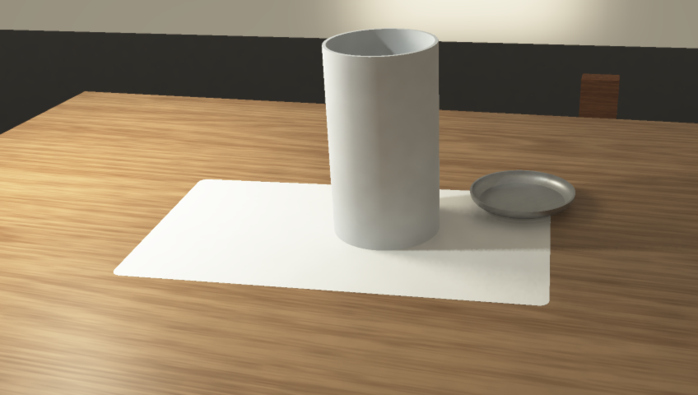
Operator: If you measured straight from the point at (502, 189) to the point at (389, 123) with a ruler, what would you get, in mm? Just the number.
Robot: 256
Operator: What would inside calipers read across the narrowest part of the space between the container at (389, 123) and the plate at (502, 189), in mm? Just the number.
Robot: 50
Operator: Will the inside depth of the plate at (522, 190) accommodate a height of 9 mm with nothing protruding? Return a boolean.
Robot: True
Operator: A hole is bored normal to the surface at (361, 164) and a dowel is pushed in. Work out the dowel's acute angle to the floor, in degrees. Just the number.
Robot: 0
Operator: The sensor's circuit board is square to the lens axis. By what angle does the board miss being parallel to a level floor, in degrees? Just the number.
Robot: 66
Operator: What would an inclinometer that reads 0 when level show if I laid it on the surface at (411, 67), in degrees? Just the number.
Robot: 90
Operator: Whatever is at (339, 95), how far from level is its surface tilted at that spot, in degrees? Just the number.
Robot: 90
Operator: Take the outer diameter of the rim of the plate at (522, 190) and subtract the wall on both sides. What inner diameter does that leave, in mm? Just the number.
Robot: 125
